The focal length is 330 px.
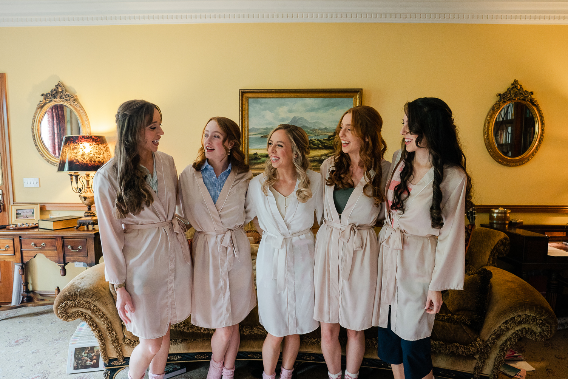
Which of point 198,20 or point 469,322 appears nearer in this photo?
point 469,322

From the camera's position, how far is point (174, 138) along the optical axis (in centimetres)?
349

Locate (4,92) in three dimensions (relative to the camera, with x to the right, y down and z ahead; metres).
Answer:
(-2.86, -0.99, 3.47)

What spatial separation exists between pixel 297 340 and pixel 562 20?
3940 mm

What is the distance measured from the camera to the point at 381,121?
67.9 inches

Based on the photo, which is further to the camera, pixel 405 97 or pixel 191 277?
pixel 405 97

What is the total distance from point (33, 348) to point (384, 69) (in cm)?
398

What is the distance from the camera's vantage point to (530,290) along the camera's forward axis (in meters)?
1.89

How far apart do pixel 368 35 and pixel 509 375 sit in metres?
3.12

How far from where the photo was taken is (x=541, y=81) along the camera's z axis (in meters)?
3.30

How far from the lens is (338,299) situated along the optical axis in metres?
1.76

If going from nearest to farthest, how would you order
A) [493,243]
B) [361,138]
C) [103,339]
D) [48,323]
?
1. [361,138]
2. [103,339]
3. [493,243]
4. [48,323]

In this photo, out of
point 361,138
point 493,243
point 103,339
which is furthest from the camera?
point 493,243

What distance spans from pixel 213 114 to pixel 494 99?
2.90 meters

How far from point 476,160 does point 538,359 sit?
1881 mm

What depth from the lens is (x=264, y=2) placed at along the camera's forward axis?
3230 millimetres

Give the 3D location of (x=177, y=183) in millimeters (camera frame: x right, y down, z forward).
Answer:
(-608, -34, 1895)

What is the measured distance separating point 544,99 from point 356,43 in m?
2.01

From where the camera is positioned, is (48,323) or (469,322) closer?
(469,322)

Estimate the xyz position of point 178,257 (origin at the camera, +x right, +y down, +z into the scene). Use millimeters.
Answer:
(-570, 369, 1777)

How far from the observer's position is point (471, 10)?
126 inches

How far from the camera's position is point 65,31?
135 inches

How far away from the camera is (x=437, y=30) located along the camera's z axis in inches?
129
